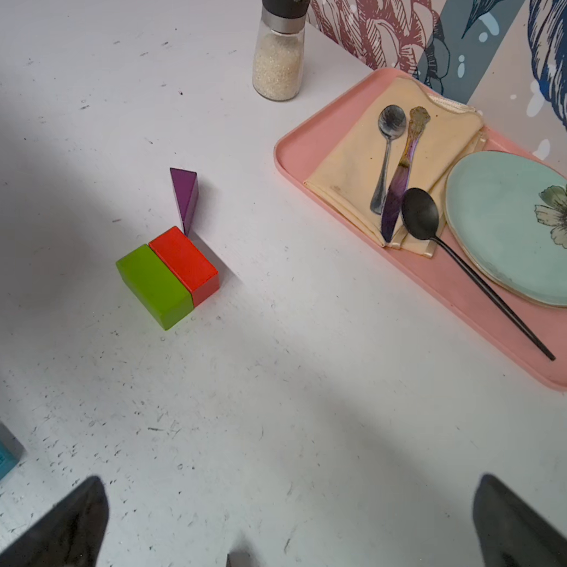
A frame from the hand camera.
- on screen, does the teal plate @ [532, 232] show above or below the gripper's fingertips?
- Above.
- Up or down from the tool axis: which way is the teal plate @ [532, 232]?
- Down.
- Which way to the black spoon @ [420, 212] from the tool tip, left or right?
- Right.
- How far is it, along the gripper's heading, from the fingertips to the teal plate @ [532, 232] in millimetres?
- 338 millimeters.
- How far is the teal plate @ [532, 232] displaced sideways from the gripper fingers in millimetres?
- Right: 269 millimeters.
